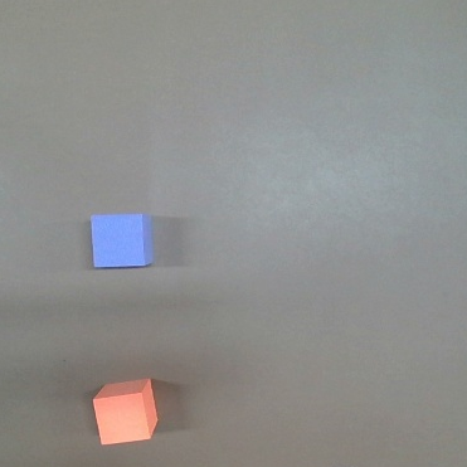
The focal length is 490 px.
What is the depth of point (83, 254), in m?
0.626
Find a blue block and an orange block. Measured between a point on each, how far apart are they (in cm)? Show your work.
Blue block: pixel (122, 236), depth ≈ 56.2 cm
Orange block: pixel (122, 405), depth ≈ 59.4 cm
Difference across the image ≈ 20.3 cm
Depth difference = 59.4 − 56.2 = 3.2 cm
Distance = √(difference across the image² + depth difference²) = √(20.3² + 3.2²) = 20.6 cm
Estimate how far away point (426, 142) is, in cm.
58.9
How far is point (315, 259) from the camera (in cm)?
61.6
